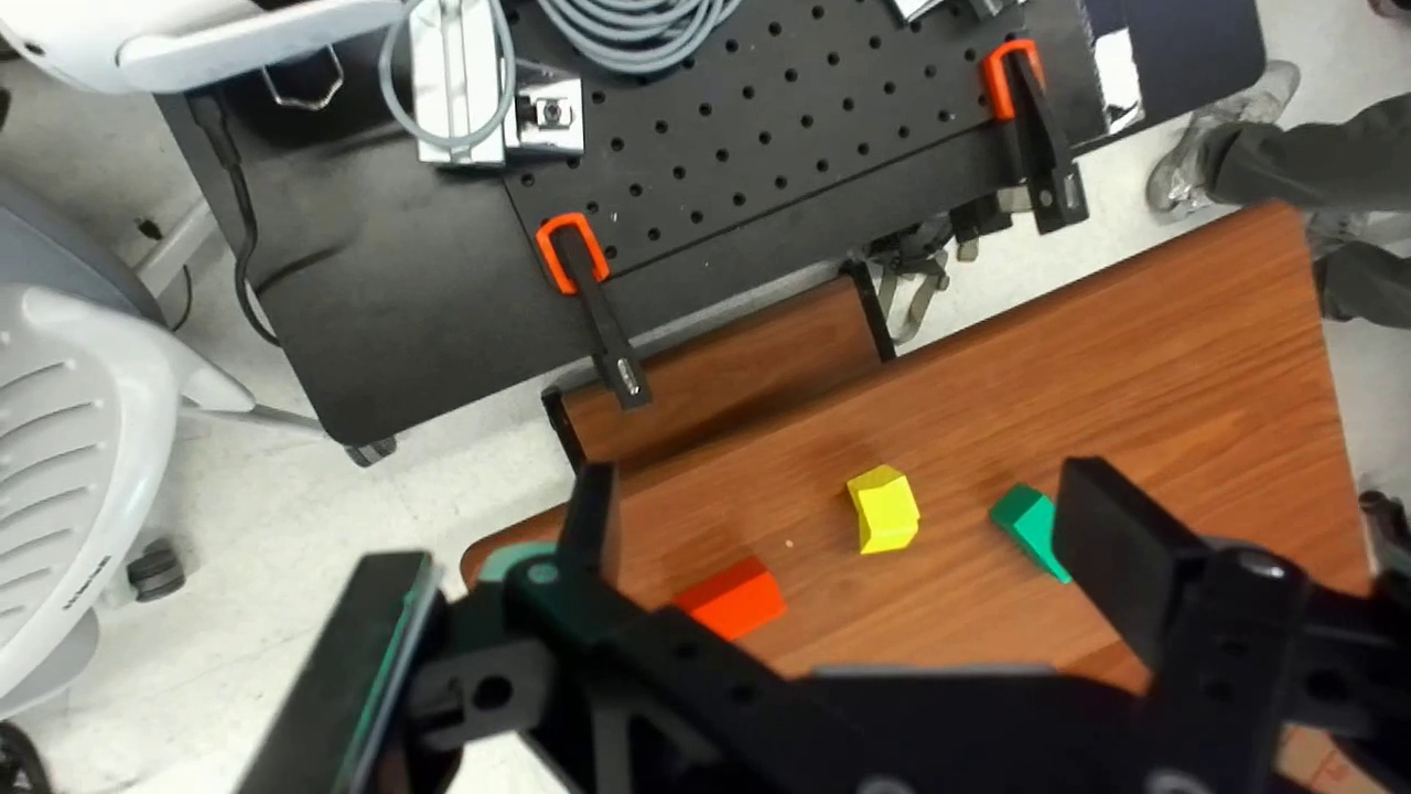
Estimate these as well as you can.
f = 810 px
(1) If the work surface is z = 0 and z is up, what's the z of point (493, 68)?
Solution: Point (493, 68) is 29 millimetres above the work surface.
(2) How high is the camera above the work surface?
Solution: The camera is 463 millimetres above the work surface.
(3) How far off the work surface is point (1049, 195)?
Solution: Measured up from the work surface, point (1049, 195) is at 29 millimetres.
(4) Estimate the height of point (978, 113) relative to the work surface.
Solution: Point (978, 113) is 0 millimetres above the work surface.
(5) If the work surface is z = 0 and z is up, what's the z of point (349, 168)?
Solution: Relative to the work surface, the height of point (349, 168) is 0 millimetres.
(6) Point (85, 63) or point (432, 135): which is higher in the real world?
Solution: Of point (85, 63) and point (432, 135), point (85, 63) is higher.
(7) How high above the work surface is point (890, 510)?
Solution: Relative to the work surface, the height of point (890, 510) is 39 millimetres.
